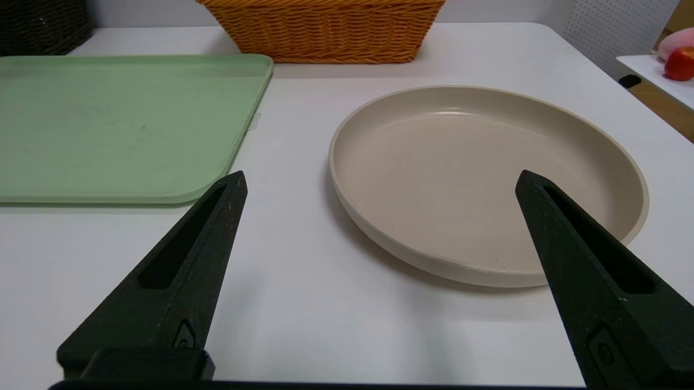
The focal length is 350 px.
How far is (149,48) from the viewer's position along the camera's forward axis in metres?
0.504

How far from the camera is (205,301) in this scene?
90 mm

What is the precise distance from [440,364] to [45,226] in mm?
274

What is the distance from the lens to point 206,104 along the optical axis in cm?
37.4

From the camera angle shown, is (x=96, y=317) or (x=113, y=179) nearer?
(x=96, y=317)

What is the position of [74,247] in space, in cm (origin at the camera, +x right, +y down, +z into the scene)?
(-18.2, 3.1, 23.1)

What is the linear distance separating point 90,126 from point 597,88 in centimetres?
53.7

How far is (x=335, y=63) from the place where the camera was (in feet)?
1.492

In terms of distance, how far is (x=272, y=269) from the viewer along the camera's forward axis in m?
0.215

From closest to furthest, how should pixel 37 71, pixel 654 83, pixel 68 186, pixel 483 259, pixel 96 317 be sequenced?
1. pixel 96 317
2. pixel 483 259
3. pixel 68 186
4. pixel 37 71
5. pixel 654 83

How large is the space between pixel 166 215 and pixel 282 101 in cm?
18.4

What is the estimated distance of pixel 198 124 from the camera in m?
0.344

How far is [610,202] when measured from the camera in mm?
236

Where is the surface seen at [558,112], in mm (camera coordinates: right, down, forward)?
(173, -73, 291)

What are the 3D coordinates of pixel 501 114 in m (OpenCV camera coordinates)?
(0.137, -0.078, 0.318)

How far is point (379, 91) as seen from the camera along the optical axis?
394mm

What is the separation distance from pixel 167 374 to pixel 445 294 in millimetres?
167

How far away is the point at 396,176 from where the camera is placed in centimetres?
26.9

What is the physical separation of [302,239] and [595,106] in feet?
1.102

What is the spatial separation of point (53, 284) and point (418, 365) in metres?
0.216

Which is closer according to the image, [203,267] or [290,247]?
[203,267]

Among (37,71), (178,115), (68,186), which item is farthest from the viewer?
(37,71)

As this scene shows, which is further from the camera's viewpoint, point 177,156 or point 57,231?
point 177,156
